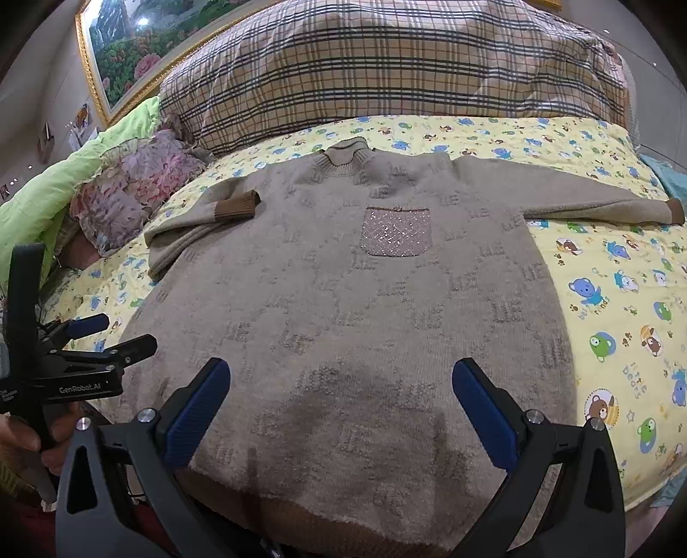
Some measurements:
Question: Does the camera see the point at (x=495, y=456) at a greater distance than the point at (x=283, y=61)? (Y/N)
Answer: N

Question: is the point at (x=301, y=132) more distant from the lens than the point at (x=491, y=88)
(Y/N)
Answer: Y

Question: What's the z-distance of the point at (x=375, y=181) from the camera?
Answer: 36.8 centimeters

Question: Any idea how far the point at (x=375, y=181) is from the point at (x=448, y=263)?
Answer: 19.7 centimeters

